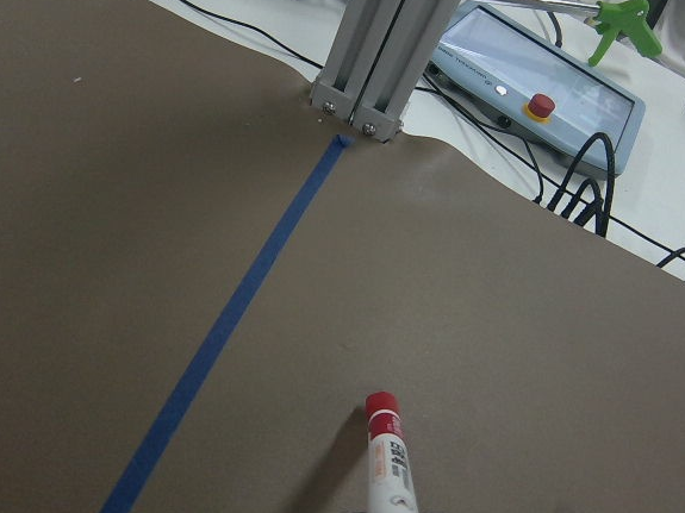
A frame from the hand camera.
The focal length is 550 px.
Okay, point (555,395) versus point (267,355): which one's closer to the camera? point (267,355)
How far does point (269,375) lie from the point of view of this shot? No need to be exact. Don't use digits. twenty-eight centimetres
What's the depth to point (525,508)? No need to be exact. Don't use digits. twenty-eight centimetres
